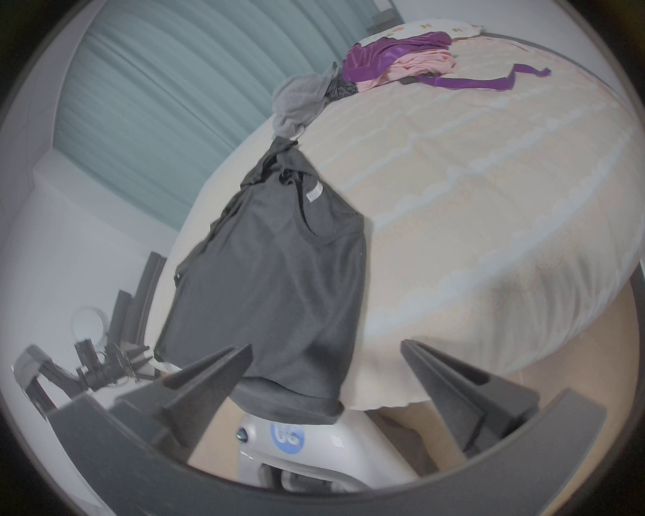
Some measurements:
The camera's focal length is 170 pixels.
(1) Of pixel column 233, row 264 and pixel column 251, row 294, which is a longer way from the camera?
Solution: Pixel column 233, row 264.
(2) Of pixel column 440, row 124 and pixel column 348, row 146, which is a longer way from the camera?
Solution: Pixel column 348, row 146.
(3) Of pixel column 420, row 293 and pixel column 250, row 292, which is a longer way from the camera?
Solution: Pixel column 250, row 292.
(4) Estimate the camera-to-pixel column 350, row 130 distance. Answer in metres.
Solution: 0.252 m.
